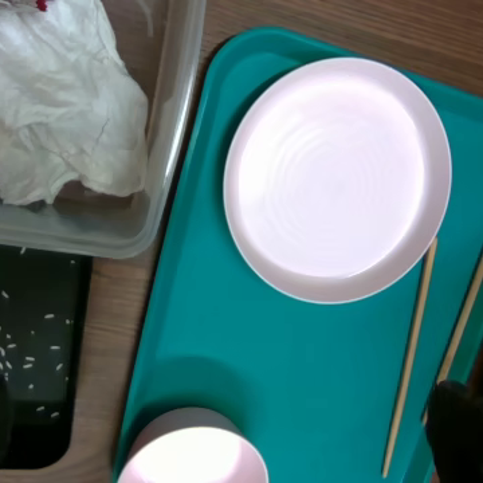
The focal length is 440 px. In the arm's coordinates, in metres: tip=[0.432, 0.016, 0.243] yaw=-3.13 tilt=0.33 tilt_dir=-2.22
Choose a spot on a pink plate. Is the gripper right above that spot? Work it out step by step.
Pink plate: at (337, 180)
Where the gripper would land: (153, 225)
Offset right in the picture ≈ 0.144 m
Offset up in the picture ≈ 0.034 m
Picture right, in the arm's axes = (cos(yaw), sin(yaw)) = (cos(-3.13), sin(-3.13)) = (-1.000, -0.012)
Picture up, in the arm's axes = (-sin(yaw), cos(yaw)) = (0.012, -1.000)
Move = offset right * picture right + offset up * picture up = 0.144 * (-1.000, -0.012) + 0.034 * (0.012, -1.000) = (-0.144, -0.036) m
New position = tip + move = (0.432, 0.016) + (-0.144, -0.036) = (0.288, -0.020) m
Distance to move = sqrt((-0.144)^2 + (-0.036)^2) = 0.148 m
Lined up (within 0.02 m)? 0.148 >= 0.02, so no
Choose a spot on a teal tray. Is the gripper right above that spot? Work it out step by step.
Teal tray: at (254, 354)
Where the gripper would land: (153, 225)
Offset right in the picture ≈ 0.082 m
Offset up in the picture ≈ -0.113 m
Picture right, in the arm's axes = (cos(yaw), sin(yaw)) = (cos(-3.13), sin(-3.13)) = (-1.000, -0.012)
Picture up, in the arm's axes = (-sin(yaw), cos(yaw)) = (0.012, -1.000)
Move = offset right * picture right + offset up * picture up = 0.082 * (-1.000, -0.012) + (-0.113) * (0.012, -1.000) = (-0.083, 0.112) m
New position = tip + move = (0.432, 0.016) + (-0.083, 0.112) = (0.349, 0.128) m
Distance to move = sqrt((-0.083)^2 + 0.112^2) = 0.139 m
Lined up (within 0.02 m)? 0.139 >= 0.02, so no
